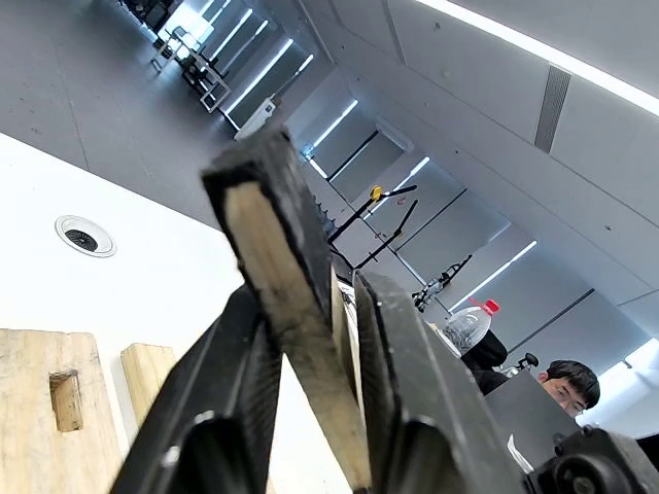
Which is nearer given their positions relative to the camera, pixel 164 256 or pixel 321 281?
pixel 321 281

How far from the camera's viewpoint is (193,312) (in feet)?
1.22

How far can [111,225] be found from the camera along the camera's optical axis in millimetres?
366

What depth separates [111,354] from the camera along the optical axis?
0.25 m

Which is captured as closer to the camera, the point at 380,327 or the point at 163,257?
the point at 380,327

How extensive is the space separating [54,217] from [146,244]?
9.9 centimetres

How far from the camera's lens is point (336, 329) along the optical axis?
0.240ft

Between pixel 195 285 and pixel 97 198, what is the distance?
155 mm

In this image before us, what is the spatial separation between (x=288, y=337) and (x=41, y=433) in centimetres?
18.3

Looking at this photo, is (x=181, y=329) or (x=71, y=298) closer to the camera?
(x=71, y=298)

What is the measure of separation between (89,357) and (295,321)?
0.22m

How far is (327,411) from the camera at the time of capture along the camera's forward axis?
0.08 m

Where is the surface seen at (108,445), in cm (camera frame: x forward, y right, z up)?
(18.3, -13.0, -10.7)

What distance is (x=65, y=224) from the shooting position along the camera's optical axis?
1.021 feet

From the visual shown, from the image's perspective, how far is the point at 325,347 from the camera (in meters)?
0.07

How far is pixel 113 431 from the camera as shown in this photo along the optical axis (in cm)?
19.1

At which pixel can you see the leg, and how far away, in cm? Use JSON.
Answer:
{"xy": [299, 309], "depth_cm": 6.6}

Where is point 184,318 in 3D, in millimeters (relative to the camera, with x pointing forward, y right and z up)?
(353, -163, -63)
